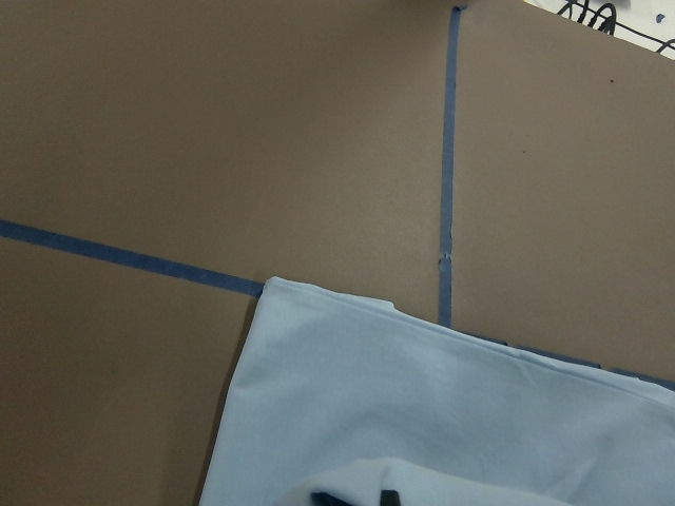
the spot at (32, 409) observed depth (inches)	10.1
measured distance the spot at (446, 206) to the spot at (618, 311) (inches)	6.3
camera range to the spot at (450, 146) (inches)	16.4
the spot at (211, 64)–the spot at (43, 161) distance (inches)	5.7
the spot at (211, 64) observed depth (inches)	15.2
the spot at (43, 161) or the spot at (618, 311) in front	spot at (43, 161)
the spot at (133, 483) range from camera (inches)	10.0
